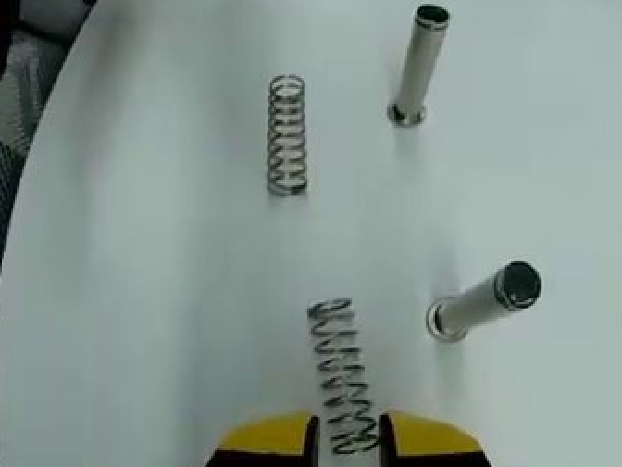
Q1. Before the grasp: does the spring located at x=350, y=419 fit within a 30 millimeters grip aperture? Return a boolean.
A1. true

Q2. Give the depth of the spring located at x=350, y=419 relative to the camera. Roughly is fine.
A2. 13 centimeters

